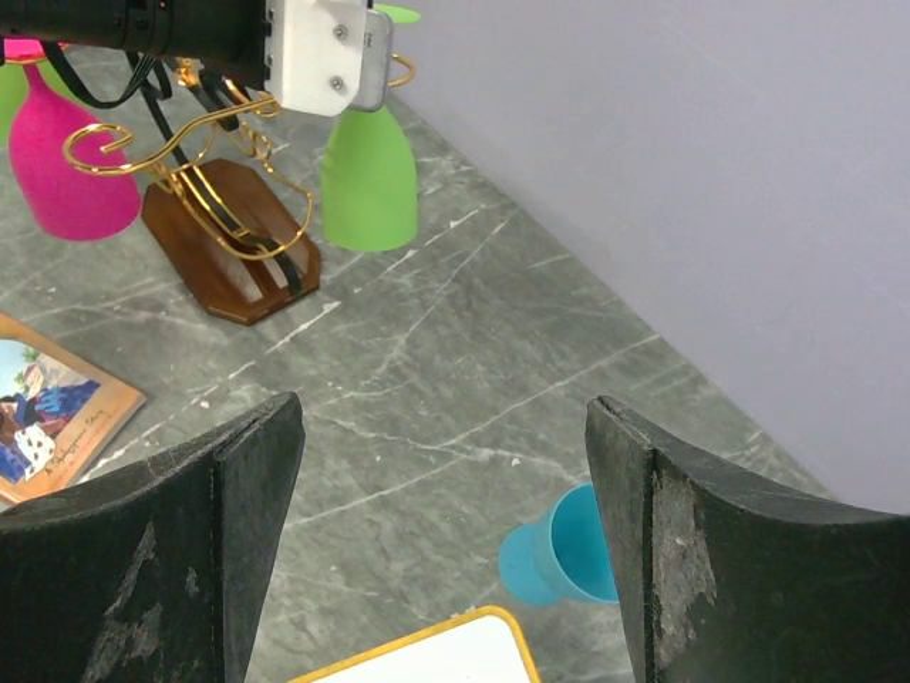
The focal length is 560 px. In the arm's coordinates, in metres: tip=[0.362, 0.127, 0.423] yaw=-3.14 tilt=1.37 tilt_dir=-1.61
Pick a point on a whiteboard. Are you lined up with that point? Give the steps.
Whiteboard: pixel (475, 648)
Where the gripper would land if lowered straight down: (377, 563)
Error right in the picture ≈ 0.066 m
Error up in the picture ≈ -0.066 m
Picture right, in the arm's axes = (cos(yaw), sin(yaw)) = (cos(-3.14), sin(-3.14)) = (-1.000, -0.002)
Picture up, in the arm's axes = (-sin(yaw), cos(yaw)) = (0.002, -1.000)
Move = error right × picture right + error up × picture up = 0.066 × (-1.000, -0.002) + (-0.066) × (0.002, -1.000) = (-0.066, 0.066) m
New position = tip + move = (0.362, 0.127) + (-0.066, 0.066) = (0.296, 0.193) m
Length of the move = √((-0.066)² + 0.066²) = 0.093 m
Lined up (within 0.02 m)? 0.093 ≥ 0.02, so no
